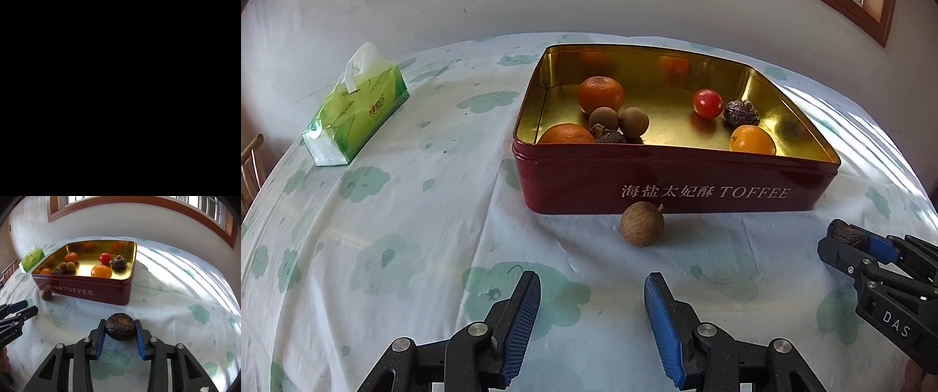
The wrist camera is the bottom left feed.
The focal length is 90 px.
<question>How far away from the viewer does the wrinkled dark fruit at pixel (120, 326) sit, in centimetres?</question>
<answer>about 10 cm</answer>
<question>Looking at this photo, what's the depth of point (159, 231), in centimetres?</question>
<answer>about 41 cm</answer>
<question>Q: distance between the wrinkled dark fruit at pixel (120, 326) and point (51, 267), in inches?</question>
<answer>about 10 in</answer>
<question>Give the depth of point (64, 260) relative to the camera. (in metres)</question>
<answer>about 0.22 m</answer>
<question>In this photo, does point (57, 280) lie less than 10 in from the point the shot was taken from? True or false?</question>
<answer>true</answer>
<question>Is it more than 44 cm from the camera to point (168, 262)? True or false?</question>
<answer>false</answer>
